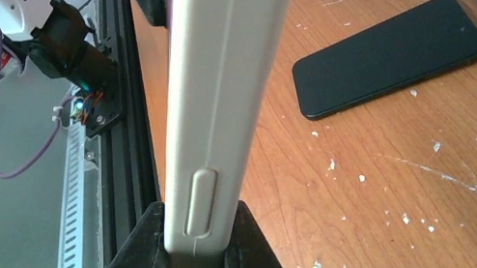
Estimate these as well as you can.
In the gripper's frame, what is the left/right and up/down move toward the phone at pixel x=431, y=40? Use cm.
right: 18.8 cm and down: 3.3 cm
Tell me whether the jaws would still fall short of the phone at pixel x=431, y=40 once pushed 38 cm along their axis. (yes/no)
no
